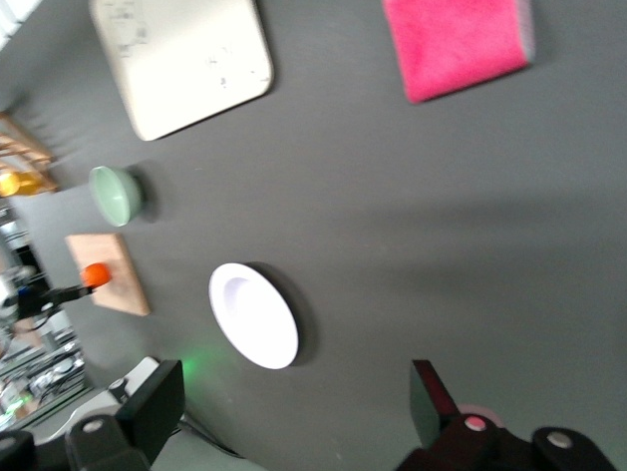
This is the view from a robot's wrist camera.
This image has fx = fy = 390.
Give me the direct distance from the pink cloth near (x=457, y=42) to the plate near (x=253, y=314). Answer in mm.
It comes to 573mm.

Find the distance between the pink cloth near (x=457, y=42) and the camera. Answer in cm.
Roughly 36.4cm.

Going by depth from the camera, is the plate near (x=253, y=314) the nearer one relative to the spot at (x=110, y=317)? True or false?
true

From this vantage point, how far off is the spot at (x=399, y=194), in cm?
48.2cm, roughly.

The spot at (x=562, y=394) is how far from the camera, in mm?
Somewhere near 445mm.

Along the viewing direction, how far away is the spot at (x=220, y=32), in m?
The camera is 0.558m from the spot at (x=220, y=32).

